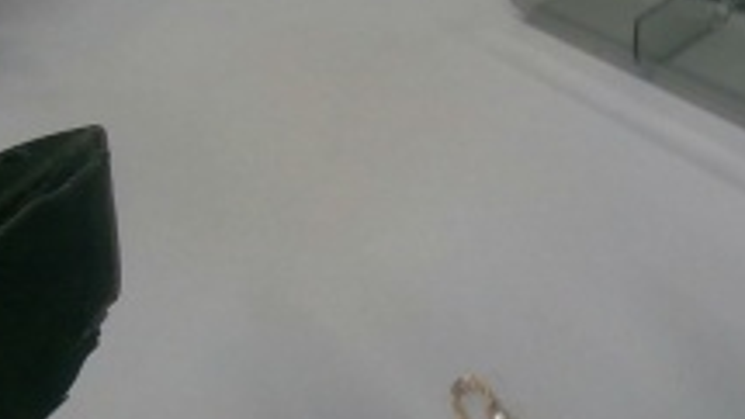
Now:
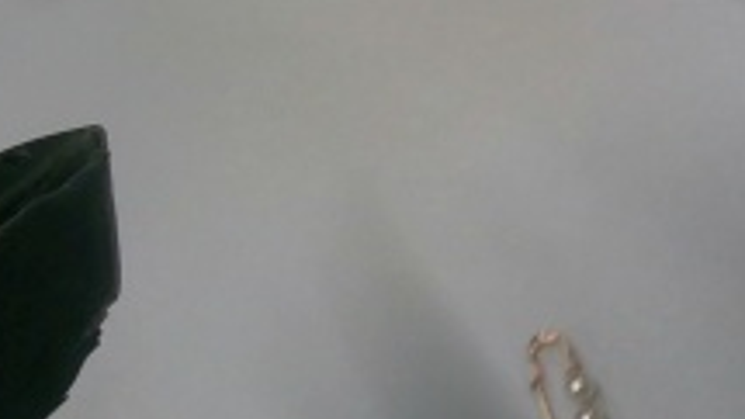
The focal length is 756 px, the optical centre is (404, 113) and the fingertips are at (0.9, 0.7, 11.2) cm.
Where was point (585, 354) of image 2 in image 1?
[501, 395]
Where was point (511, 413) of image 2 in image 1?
out of view
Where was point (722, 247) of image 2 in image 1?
[603, 297]
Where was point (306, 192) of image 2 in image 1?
[218, 283]
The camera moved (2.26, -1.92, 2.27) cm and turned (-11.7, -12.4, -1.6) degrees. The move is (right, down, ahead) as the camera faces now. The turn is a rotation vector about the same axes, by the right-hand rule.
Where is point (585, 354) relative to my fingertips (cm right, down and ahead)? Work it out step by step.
In image 1: (501, 395)
Lens distortion: small
With the camera's turn undone = (501, 395) rotated by (11.7, 12.4, 1.6) degrees = (659, 243)
Parallax in y = 243 - 354 = -111 px
Pixels from centre = 243 - 113 = 130 px
Depth = (focal length * move down - pixels from centre * move ahead) / parallax = (756 * (-1.92) - 130 * 2.27) / (-111) = (-1451.52 - 295.1) / (-111) = -1746.62 / (-111) = 15.7 cm
Right of the camera = (x - centre x) * depth / focal length = (585 - 404) * 15.7 / 756 = 3.8 cm
Down from the camera = (y - centre y) * depth / focal length = (354 - 113) * 15.7 / 756 = 5.0 cm
Offset = (right, down, depth) - fingertips = (3.8, 5.0, 15.7) - (0.9, 0.7, 11.2) = (2.9, 4.3, 4.5) cm
Between the fingers? no
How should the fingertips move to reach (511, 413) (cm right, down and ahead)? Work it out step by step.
In image 1: out of view, so can't triangulate
Depth by eye ≈ 15.2 cm
Right of the camera = (x - centre x) * depth / focal length = (511 - 404) * 15.2 / 756 = 2.2 cm
Down from the camera = (y - centre y) * depth / focal length = (413 - 113) * 15.2 / 756 = 6.0 cm
Offset = (right, down, depth) - fingertips = (2.2, 6.0, 15.2) - (0.9, 0.7, 11.2) = (1.3, 5.3, 4.0) cm
Between the fingers? no
